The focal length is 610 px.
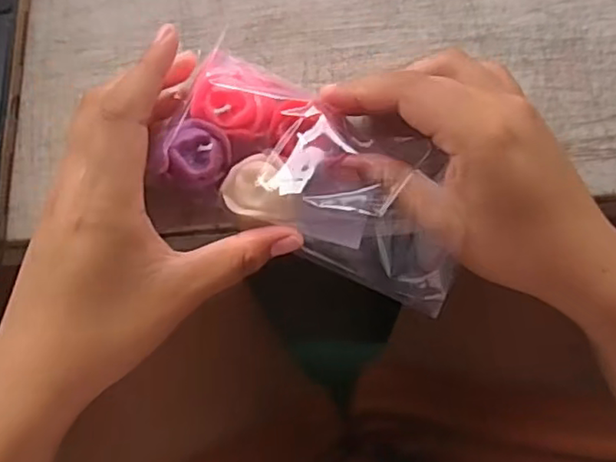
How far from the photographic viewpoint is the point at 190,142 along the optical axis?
266 millimetres

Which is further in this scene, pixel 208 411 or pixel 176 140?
pixel 208 411

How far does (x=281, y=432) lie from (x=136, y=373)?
108 mm

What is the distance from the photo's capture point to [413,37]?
30.9 centimetres

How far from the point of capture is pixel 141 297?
24.7 centimetres

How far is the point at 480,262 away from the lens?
25.3 cm

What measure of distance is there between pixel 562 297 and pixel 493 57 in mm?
129

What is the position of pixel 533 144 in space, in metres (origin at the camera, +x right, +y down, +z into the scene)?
(0.090, -0.034, 0.238)

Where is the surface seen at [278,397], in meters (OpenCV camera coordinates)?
(-0.020, 0.116, 0.455)

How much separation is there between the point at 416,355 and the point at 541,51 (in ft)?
0.768

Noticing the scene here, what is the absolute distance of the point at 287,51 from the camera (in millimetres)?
311

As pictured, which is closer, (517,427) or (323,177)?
(323,177)

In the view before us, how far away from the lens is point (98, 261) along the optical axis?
0.238m

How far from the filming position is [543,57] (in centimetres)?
30.4

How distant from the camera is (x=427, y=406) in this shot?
0.445 meters

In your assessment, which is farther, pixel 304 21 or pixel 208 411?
pixel 208 411

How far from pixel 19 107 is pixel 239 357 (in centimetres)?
22.5

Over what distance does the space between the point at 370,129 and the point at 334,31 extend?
0.183 ft

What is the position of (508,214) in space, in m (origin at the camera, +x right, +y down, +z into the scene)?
(0.079, -0.007, 0.240)

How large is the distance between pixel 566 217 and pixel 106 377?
193 millimetres

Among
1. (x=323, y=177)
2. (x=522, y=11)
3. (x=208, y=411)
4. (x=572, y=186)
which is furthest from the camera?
(x=208, y=411)

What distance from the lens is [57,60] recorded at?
316mm

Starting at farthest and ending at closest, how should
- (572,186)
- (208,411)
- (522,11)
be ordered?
1. (208,411)
2. (522,11)
3. (572,186)
